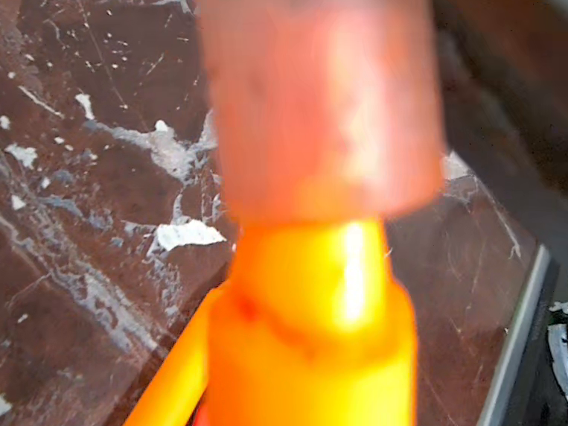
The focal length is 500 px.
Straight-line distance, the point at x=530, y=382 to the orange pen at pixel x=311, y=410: 27.0 centimetres.
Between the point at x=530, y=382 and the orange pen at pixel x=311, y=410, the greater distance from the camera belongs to the point at x=530, y=382.
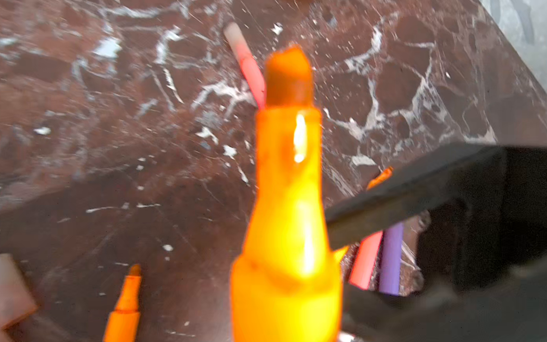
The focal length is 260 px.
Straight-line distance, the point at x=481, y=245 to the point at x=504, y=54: 49.7 centimetres.
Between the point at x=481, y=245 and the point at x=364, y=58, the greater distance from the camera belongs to the point at x=364, y=58.
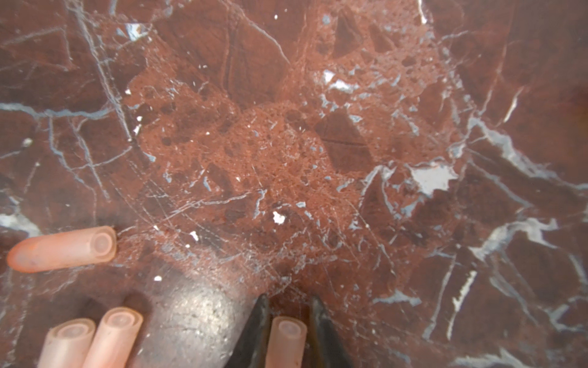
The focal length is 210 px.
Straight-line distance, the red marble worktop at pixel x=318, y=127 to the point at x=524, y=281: 11.9 centimetres.
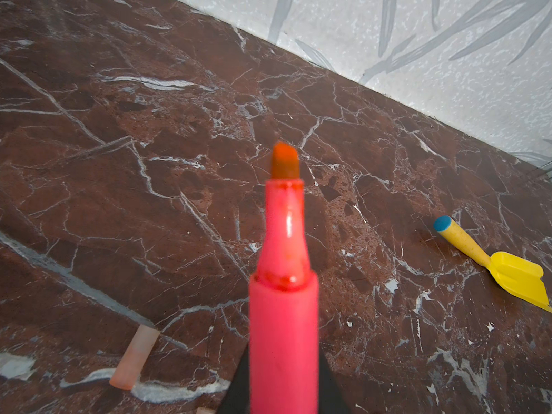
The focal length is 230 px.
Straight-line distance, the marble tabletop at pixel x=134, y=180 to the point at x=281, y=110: 21.8 centimetres.
